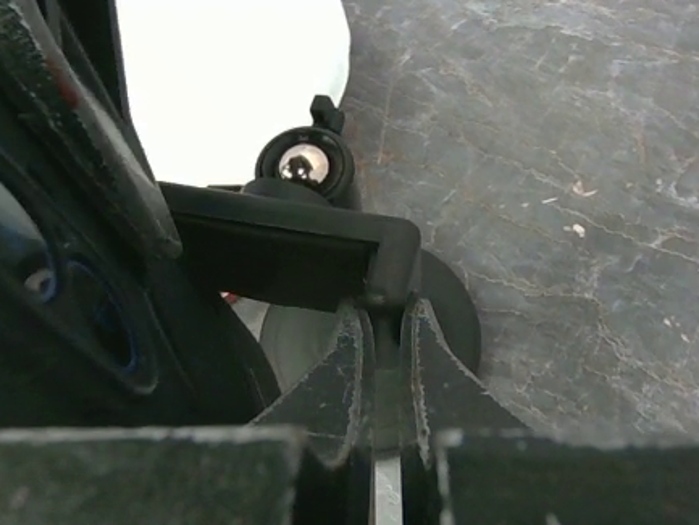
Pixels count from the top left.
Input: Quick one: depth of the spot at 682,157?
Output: Approximately 325 mm.
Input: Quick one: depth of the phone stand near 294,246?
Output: Approximately 145 mm.
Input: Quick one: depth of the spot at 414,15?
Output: Approximately 413 mm.
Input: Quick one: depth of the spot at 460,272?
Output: Approximately 336 mm.
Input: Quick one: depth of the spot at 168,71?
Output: Approximately 403 mm.
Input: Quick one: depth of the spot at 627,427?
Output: Approximately 285 mm.
